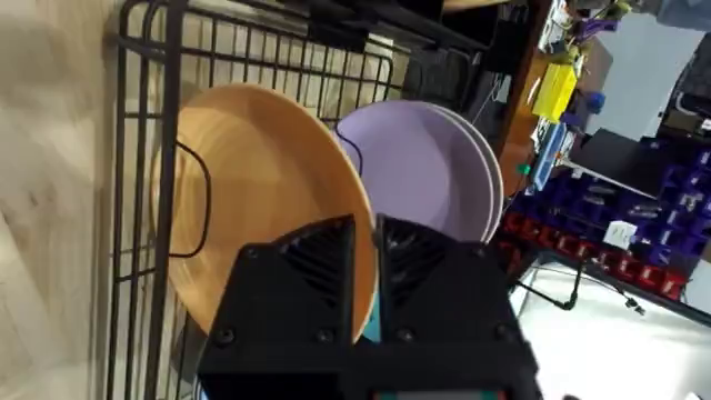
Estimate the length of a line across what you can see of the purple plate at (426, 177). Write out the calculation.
Actual size ≈ 14.3 cm
Opposite edges: (345, 139), (493, 188)
Apparent size = √((493 - 345)² + (188 - 139)²) = 156 px
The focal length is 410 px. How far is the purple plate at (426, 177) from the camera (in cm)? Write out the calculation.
Distance from the camera = focal length · actual size / apparent size = 410 · 14.3 / 156 = 37.6 cm
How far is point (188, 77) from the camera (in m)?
0.27
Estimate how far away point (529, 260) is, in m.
2.31
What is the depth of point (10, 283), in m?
0.23
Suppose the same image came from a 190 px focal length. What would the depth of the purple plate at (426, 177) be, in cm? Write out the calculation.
Distance from the camera = focal length · actual size / apparent size = 190 · 14.3 / 156 = 17.4 cm
